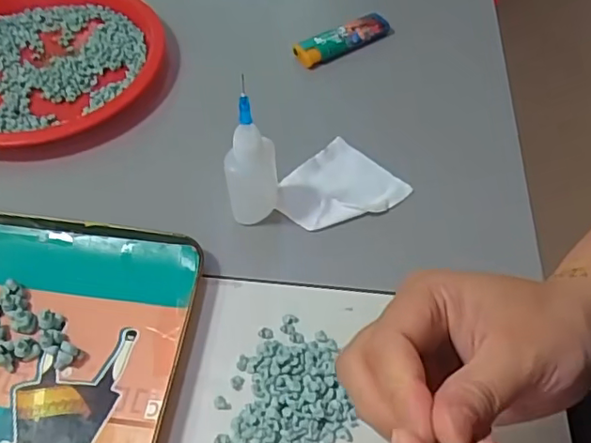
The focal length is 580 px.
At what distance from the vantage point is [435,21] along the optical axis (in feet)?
2.160

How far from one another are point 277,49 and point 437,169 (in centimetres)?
33.1

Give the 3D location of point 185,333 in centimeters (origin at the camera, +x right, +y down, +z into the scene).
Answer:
(-5.9, 6.0, 30.6)

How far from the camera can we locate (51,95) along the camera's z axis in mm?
410

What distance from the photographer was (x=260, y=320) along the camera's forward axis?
312 millimetres

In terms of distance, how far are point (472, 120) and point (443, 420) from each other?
2.373ft

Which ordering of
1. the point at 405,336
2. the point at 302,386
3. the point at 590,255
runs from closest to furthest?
1. the point at 405,336
2. the point at 590,255
3. the point at 302,386

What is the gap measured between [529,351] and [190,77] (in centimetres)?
49.8

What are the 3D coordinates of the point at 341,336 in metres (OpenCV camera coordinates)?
(0.024, 0.061, 0.307)

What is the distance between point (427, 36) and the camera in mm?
678

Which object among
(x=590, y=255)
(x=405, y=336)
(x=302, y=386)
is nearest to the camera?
(x=405, y=336)

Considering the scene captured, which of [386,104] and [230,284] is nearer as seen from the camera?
[230,284]

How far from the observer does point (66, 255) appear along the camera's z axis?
332 millimetres

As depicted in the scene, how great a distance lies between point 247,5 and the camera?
0.604m

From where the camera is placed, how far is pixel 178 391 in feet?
0.945

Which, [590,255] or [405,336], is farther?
[590,255]

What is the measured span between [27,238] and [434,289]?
246 mm

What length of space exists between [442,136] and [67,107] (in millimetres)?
569

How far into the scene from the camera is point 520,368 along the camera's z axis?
0.196 metres

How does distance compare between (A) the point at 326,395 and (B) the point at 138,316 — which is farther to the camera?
(B) the point at 138,316

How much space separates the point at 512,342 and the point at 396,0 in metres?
0.490

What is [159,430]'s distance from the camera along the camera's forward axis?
0.276 m

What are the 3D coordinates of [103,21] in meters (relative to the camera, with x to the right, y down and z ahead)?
(-0.154, -0.161, 0.460)
